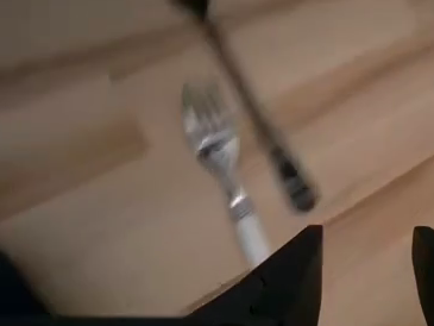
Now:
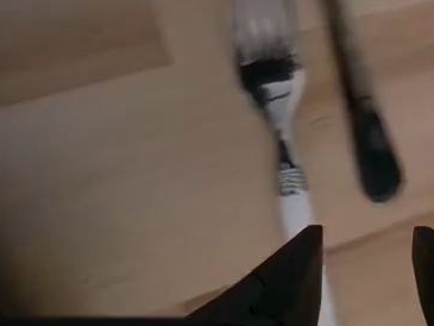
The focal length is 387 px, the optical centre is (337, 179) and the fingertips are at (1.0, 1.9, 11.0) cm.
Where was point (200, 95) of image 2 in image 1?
[172, 168]
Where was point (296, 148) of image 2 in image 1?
[240, 188]
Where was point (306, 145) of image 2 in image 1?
[246, 186]
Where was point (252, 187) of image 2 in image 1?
[214, 220]
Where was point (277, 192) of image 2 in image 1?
[233, 220]
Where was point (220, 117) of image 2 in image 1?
[187, 179]
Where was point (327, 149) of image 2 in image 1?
[260, 185]
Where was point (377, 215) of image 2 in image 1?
[308, 222]
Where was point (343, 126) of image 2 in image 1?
[268, 169]
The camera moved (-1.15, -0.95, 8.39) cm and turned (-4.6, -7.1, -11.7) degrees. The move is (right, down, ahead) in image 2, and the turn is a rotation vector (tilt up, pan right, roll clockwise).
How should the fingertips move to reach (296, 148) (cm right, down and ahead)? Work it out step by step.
In image 1: (240, 188)
Lens distortion: small
Without the rotation = (240, 188) rotated by (4.6, 7.1, 11.7) degrees = (292, 143)
Disparity in y = 143 - 148 = -5 px, too small to triangulate
Depth ≈ 15.7 cm
Right of the camera = (x - centre x) * depth / focal length = (296 - 337) * 15.7 / 387 = -1.7 cm
Down from the camera = (y - centre y) * depth / focal length = (148 - 179) * 15.7 / 387 = -1.3 cm
From the fingertips = (right, down, depth) - fingertips = (-1.7, -1.3, 15.7) - (1.0, 1.9, 11.0) = (-2.7, -3.2, 4.7) cm
Between the fingers? no
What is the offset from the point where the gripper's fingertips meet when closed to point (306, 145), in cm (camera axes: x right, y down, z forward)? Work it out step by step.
In image 1: (246, 186)
Lens distortion: small
Without the rotation = (246, 186) rotated by (4.6, 7.1, 11.7) degrees = (298, 142)
Disparity in x = 298 - 306 = -8 px, too small to triangulate
Depth ≈ 15.8 cm
Right of the camera = (x - centre x) * depth / focal length = (306 - 337) * 15.8 / 387 = -1.3 cm
Down from the camera = (y - centre y) * depth / focal length = (145 - 179) * 15.8 / 387 = -1.4 cm
From the fingertips = (right, down, depth) - fingertips = (-1.3, -1.4, 15.8) - (1.0, 1.9, 11.0) = (-2.3, -3.3, 4.8) cm
Between the fingers? no
